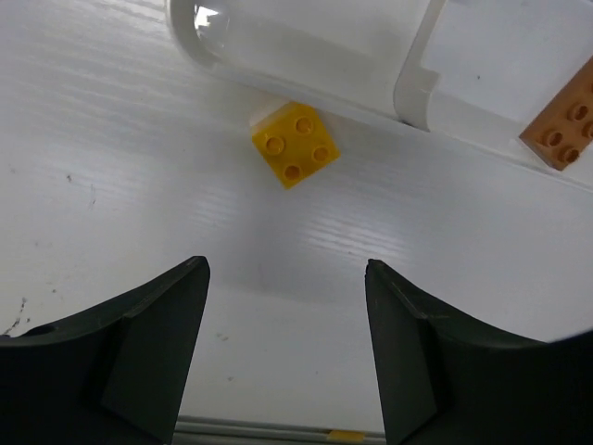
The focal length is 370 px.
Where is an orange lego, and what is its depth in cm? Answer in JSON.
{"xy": [559, 134], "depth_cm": 19.0}
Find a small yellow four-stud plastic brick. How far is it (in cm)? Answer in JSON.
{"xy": [293, 141], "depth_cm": 16.9}
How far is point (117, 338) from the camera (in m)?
0.079
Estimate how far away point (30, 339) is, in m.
0.064
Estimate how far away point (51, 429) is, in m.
0.063
